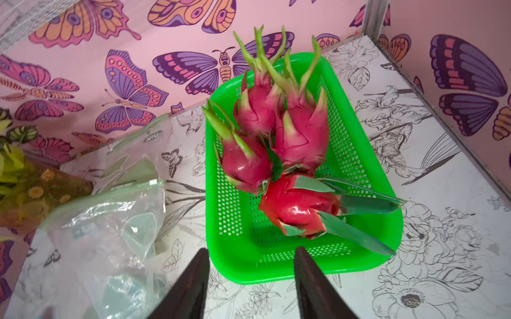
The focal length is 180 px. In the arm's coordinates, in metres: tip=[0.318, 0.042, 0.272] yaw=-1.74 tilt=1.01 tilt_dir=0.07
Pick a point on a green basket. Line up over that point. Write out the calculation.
Green basket: pixel (276, 267)
Going straight down, the gripper lands at: (304, 261)
Error right in the picture ≈ -0.028 m
Error up in the picture ≈ -0.007 m
Picture right, in the arm's axes = (cos(yaw), sin(yaw)) = (cos(-1.74), sin(-1.74)) = (-0.168, -0.986)
Picture up, in the arm's axes = (-sin(yaw), cos(yaw)) = (0.986, -0.168)
Move = error right · picture right + error up · picture up = -0.028 · (-0.168, -0.986) + (-0.007) · (0.986, -0.168) = (-0.002, 0.029) m
Goal = tip + move = (0.318, 0.042) + (-0.002, 0.029) = (0.316, 0.071) m
Distance to move = √((-0.002)² + 0.029²) = 0.029 m
Lined up already (within 0.02 m)? 0.029 ≥ 0.02, so no
